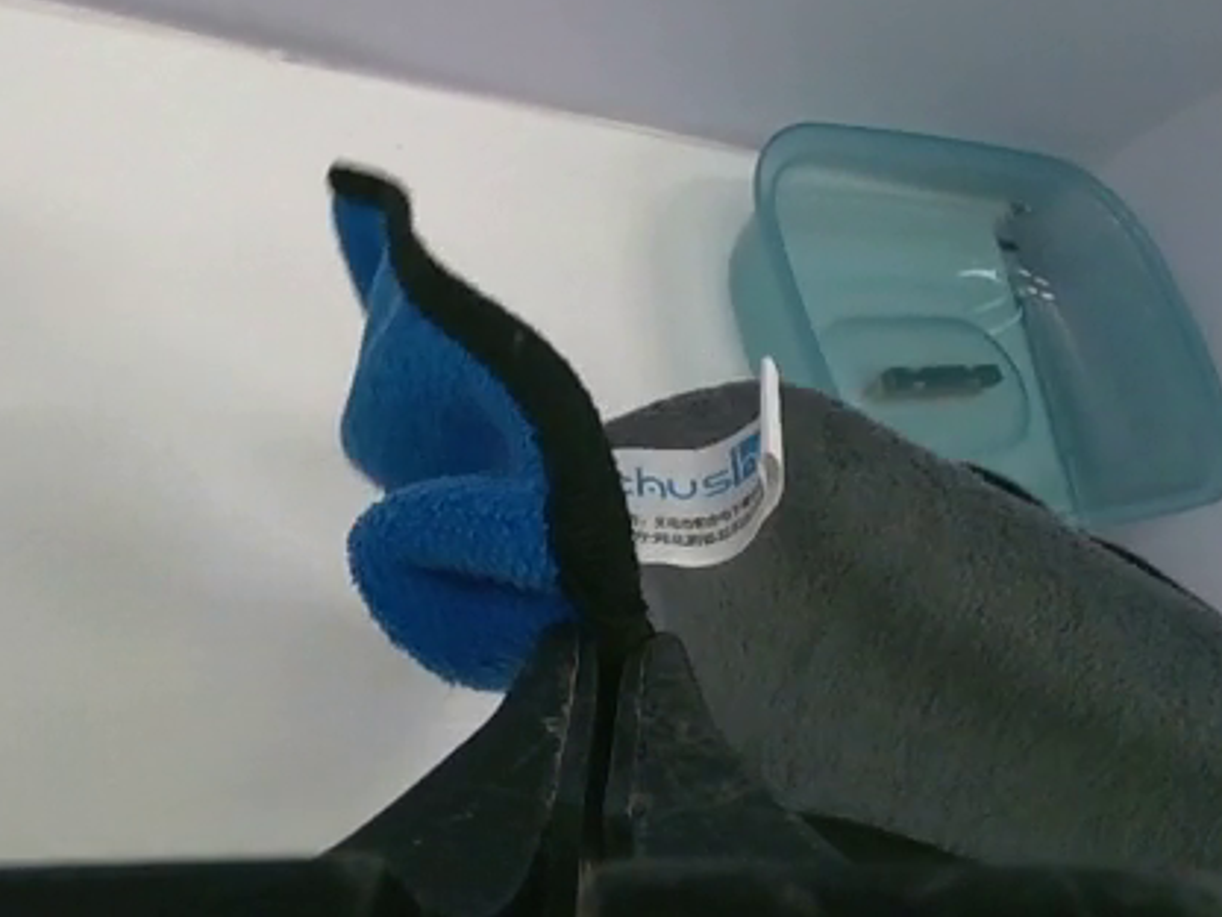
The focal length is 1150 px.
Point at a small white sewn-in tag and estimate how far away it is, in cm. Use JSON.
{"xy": [703, 504], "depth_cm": 14.5}
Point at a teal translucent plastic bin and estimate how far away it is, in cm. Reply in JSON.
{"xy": [970, 292], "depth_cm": 77.4}
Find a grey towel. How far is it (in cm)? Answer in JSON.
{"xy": [938, 668], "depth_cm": 22.7}
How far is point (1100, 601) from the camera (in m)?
0.231
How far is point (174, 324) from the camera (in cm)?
46.6
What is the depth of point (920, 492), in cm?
22.4
